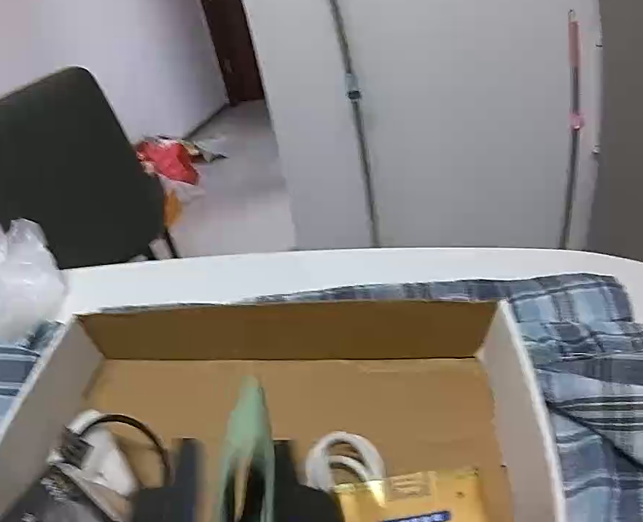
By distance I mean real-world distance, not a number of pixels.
the spot at x=184, y=112 → the spot at x=192, y=479 length: 3.414 m.
the spot at x=123, y=456-to-spot at x=99, y=222 depth gap: 0.752 m.
camera range to the spot at x=184, y=112: 3.144 m.
camera depth of the spot at x=82, y=401: 0.221 m.
distance the spot at x=603, y=273 to the spot at x=99, y=222: 0.975 m.
range to the spot at x=291, y=161: 1.307 m.
